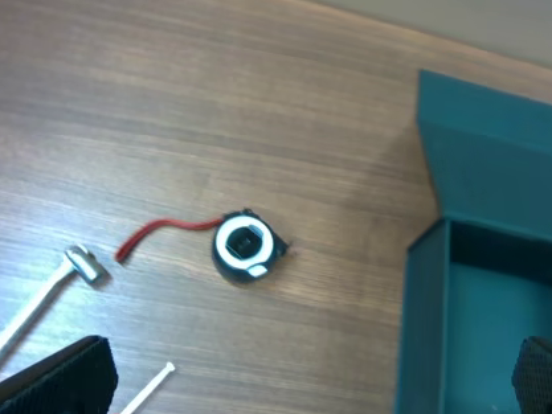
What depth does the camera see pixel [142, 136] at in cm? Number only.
43.4
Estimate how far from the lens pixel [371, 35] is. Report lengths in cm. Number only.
53.0
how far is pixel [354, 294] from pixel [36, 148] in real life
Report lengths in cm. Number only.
32.1
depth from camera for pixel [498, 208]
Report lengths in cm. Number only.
35.0
